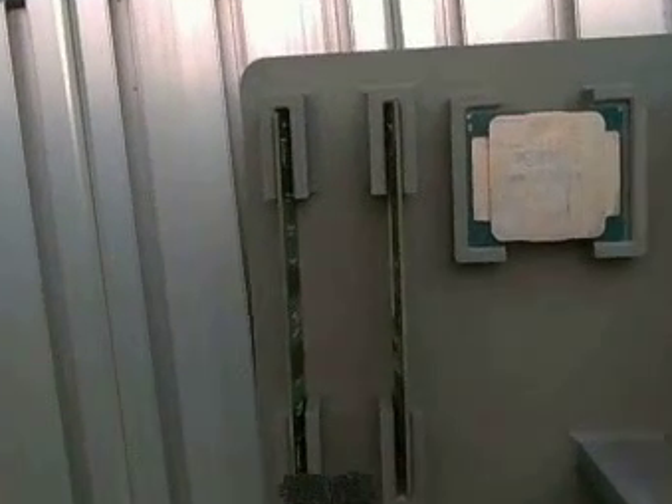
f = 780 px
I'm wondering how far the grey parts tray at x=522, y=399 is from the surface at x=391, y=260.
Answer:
7 cm or so.
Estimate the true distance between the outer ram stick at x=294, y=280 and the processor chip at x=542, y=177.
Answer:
Straight line: 9 cm.
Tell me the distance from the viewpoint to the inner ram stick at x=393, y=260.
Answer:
Around 28 cm.
